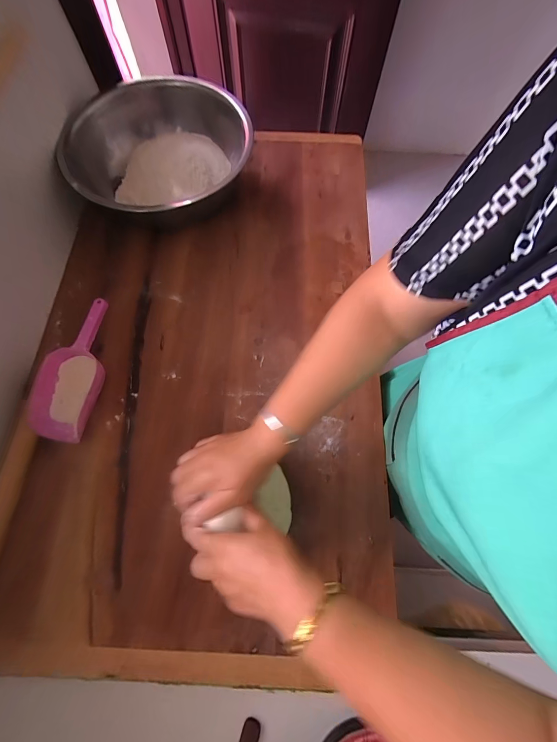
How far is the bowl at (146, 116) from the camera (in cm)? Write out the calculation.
Edge pixels: (55, 145), (253, 145)
Physical size ~ 39.0 cm
Size in the image = 253 - 55 = 198 px
Focal length ~ 300 px
Depth = focal length * physical size / size in the image = 300 * 39.0 / 198 = 59.1 cm
